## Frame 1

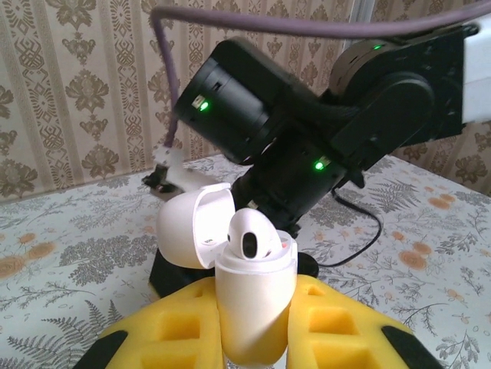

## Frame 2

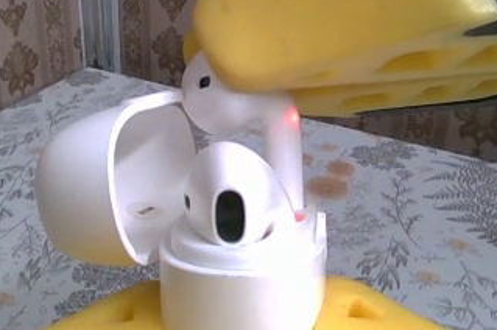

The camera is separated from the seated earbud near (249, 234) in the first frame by 7 cm.
